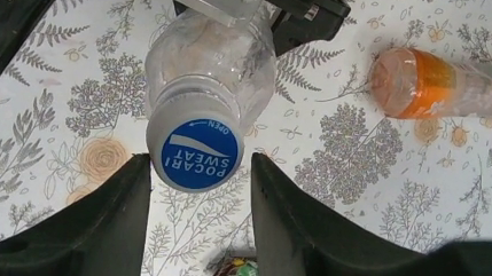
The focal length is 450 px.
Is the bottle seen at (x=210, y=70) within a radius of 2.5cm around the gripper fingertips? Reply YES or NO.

NO.

